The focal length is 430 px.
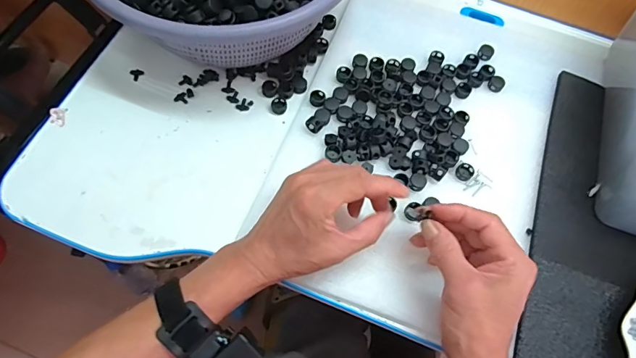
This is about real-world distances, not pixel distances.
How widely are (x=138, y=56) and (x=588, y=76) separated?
51.6 cm

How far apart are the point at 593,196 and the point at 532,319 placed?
144 millimetres

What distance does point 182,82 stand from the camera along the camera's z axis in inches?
18.89

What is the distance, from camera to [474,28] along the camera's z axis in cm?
51.8

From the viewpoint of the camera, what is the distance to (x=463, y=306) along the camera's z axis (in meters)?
0.320

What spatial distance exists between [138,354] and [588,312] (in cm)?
37.8

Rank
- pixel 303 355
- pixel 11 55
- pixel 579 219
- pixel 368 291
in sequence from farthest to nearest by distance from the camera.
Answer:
pixel 11 55 > pixel 303 355 > pixel 579 219 > pixel 368 291

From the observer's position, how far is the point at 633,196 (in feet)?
1.211

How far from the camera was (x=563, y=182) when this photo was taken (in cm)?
43.6

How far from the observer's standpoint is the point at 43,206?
0.406 meters

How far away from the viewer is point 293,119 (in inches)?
18.27

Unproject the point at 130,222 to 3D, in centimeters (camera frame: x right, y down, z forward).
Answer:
(-18.0, 4.1, 40.8)

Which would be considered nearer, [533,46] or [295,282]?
[295,282]

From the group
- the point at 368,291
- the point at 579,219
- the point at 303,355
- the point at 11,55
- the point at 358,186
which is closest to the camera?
the point at 358,186

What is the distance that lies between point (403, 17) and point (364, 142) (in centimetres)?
19.5

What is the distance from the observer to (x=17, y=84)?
1.154 m

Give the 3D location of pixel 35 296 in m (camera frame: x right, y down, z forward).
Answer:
(-0.656, 0.274, 0.991)

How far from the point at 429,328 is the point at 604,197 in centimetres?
21.4

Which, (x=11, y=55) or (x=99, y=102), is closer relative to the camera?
(x=99, y=102)

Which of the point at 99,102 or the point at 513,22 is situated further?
the point at 513,22

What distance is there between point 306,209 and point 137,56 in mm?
297

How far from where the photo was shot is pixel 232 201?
0.422 meters

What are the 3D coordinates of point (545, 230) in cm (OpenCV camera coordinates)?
(22.0, 5.0, 41.4)
